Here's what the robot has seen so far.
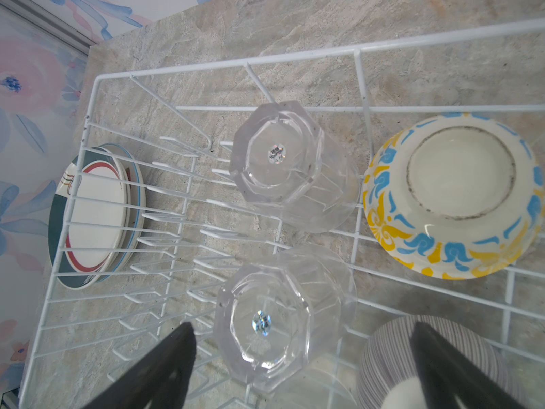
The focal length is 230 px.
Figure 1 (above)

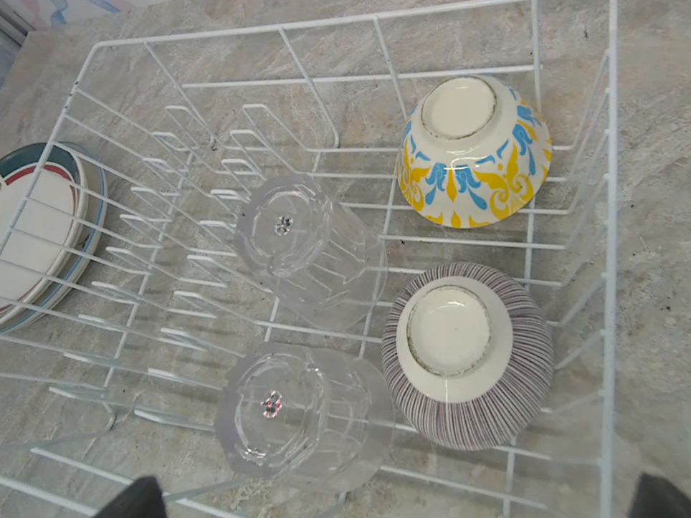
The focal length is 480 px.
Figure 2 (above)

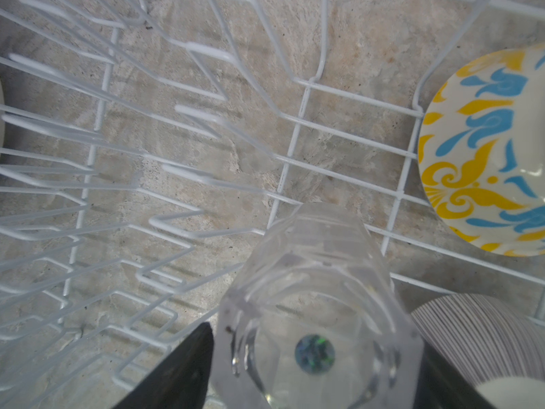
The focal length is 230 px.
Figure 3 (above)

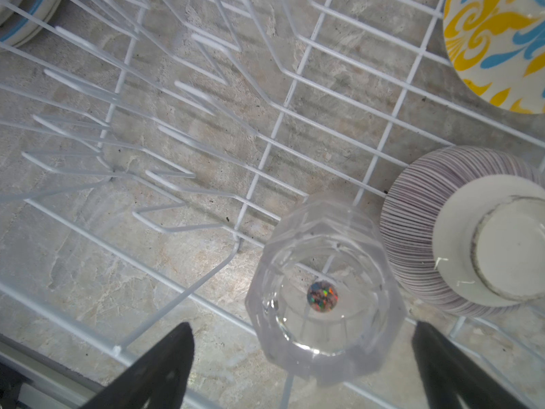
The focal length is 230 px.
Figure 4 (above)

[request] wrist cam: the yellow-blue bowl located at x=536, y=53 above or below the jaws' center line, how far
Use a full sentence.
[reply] Measured in the wrist cam image, the yellow-blue bowl located at x=536, y=53's vertical distance from the end effector's aim line is 0.101 metres up.
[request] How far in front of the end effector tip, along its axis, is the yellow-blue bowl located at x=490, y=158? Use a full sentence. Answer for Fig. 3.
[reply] The axial distance from the jaws to the yellow-blue bowl located at x=490, y=158 is 0.046 metres.
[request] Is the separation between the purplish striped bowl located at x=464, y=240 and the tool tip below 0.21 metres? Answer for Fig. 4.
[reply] Yes.
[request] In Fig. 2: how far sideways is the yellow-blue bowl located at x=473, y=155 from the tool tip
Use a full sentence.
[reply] To be in line with the yellow-blue bowl located at x=473, y=155, the fingertips should slide 0.054 metres right.
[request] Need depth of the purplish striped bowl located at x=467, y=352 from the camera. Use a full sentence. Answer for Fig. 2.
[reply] Relative to the camera, the purplish striped bowl located at x=467, y=352 sits at a depth of 0.265 metres.
